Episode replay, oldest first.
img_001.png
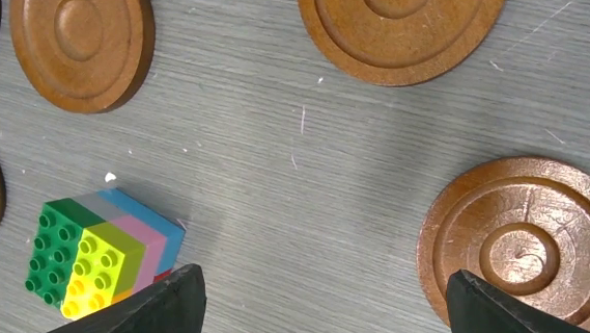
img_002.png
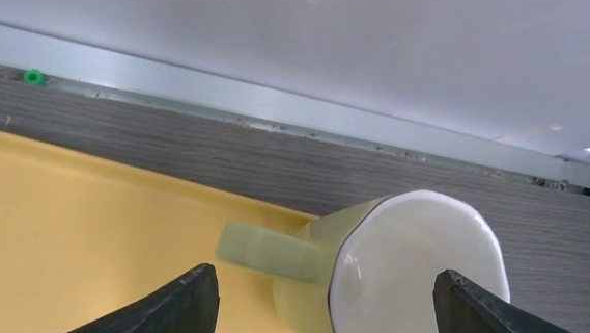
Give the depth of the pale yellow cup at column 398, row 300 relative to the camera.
18.4 cm
